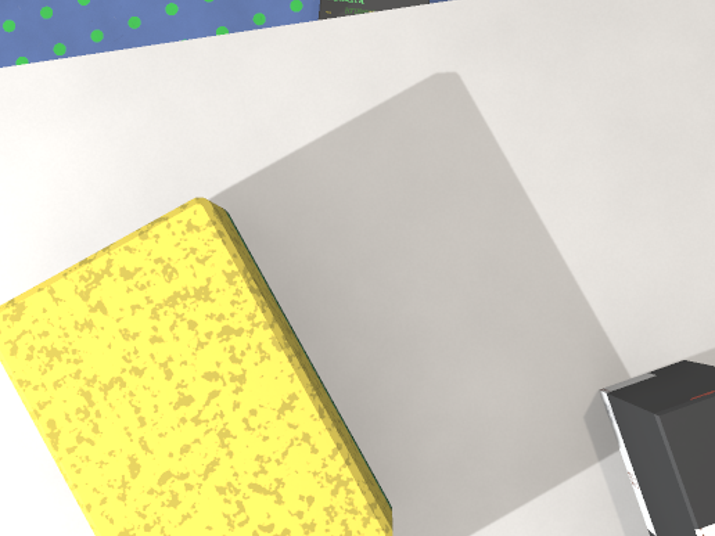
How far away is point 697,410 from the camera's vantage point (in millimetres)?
270

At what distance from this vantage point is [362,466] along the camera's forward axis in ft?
1.053

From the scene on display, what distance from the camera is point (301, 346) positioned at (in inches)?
13.34

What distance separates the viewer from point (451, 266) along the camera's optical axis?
344 mm

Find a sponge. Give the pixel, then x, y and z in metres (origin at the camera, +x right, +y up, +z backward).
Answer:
(191, 427), at (-0.043, -0.042, -0.305)

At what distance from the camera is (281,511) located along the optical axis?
11.98 inches

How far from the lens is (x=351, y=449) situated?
31.6cm

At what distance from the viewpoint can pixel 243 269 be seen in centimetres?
30.7

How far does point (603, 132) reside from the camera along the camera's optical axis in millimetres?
344
